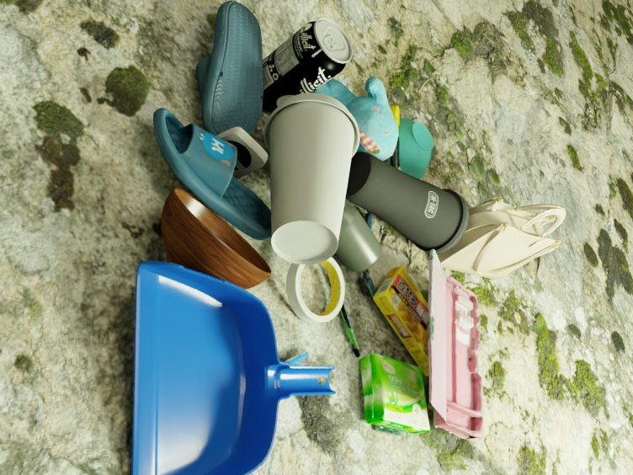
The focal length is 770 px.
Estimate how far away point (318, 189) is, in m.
0.94
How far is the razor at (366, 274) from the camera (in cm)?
114.3
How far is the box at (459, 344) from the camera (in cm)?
111.0
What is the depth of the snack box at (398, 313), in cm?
113.9
